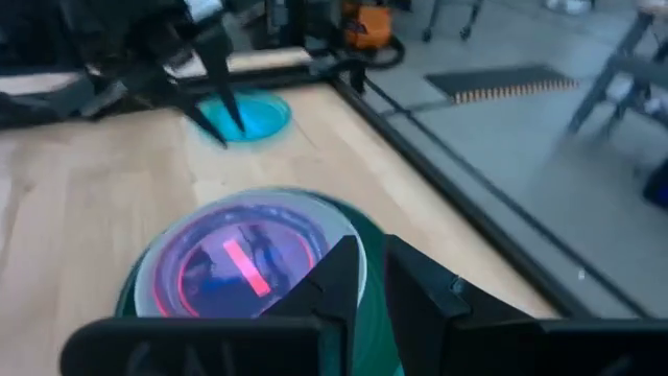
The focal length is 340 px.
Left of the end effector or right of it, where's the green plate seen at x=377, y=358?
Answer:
Right
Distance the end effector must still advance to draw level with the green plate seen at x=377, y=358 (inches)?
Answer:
Approximately 4 in
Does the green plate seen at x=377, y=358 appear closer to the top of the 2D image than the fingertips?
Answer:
No
